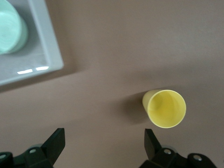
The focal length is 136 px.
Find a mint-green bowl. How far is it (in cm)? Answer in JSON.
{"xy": [9, 31], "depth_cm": 31.9}
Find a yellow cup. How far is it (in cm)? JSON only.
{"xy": [165, 108], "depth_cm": 31.3}
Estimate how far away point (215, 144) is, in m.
0.356
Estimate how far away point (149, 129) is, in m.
0.145
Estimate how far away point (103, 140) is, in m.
0.347
